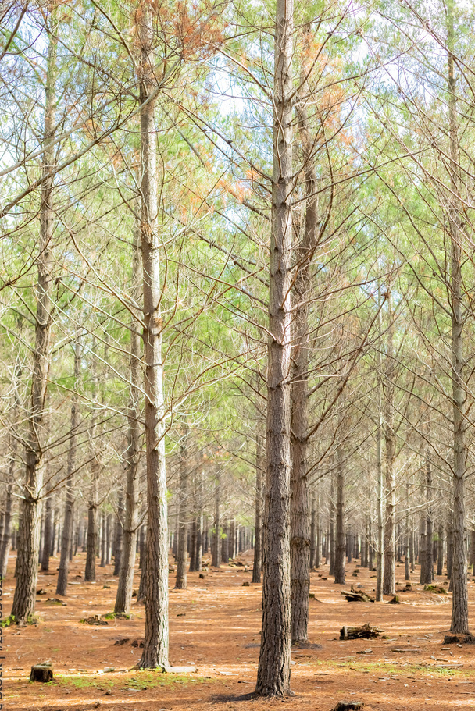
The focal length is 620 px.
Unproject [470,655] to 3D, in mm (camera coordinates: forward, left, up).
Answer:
(8061, -3041, -3922)

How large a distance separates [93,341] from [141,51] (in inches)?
286

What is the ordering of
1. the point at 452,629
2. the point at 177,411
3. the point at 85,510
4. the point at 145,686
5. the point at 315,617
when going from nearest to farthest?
the point at 145,686 → the point at 177,411 → the point at 452,629 → the point at 315,617 → the point at 85,510

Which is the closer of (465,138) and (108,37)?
(108,37)

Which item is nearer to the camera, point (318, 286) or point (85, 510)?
point (318, 286)

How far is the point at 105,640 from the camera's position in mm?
9884

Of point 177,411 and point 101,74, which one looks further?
point 177,411

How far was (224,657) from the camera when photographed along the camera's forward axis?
8.55m

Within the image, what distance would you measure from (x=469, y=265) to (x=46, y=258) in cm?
737

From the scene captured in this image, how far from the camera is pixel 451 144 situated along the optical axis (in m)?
7.13

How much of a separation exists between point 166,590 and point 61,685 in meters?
1.40

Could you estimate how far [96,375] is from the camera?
13500 millimetres

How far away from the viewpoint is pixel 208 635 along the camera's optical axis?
35.4 feet

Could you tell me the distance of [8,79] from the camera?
4.41 m

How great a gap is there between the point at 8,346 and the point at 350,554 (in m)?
41.1

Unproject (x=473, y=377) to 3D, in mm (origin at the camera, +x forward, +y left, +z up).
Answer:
(13206, -5005, -464)

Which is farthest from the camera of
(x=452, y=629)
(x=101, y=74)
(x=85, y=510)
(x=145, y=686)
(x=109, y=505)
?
(x=85, y=510)

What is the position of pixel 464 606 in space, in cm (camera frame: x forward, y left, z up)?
(975, -357, -395)

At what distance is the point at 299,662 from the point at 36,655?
352 centimetres

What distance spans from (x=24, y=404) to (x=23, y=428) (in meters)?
0.53

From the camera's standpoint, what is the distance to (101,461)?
13541 millimetres

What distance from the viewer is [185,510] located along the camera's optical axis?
753 inches

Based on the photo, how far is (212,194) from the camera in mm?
7034
